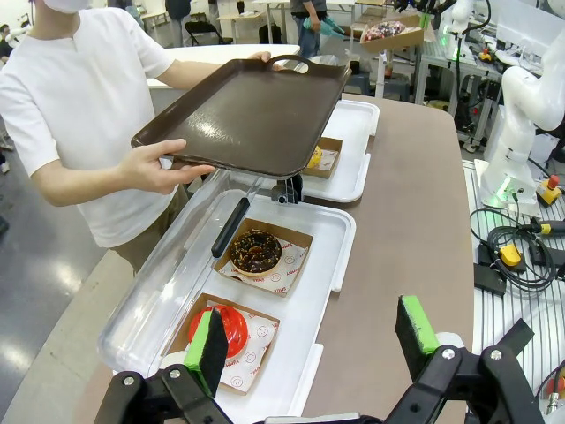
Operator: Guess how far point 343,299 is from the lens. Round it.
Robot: 53 centimeters
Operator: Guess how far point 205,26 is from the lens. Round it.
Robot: 337 centimeters
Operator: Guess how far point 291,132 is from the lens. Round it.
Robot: 52 centimeters
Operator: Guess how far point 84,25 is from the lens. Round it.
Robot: 46 centimeters
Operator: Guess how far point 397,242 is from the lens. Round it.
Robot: 60 centimeters
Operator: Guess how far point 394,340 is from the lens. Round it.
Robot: 47 centimeters
